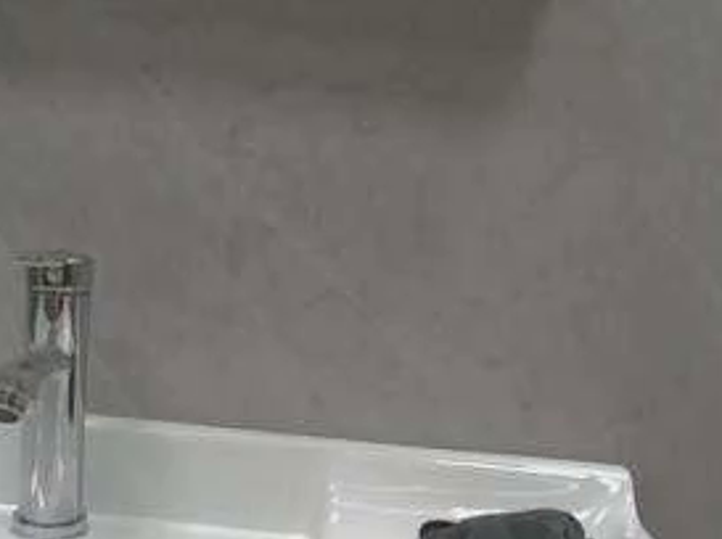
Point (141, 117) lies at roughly 751 mm from the camera.
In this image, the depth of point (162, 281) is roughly 756 mm.
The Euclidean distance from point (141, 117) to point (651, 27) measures 370 mm.
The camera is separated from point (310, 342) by 758 mm.
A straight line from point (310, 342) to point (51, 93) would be 258 mm long.
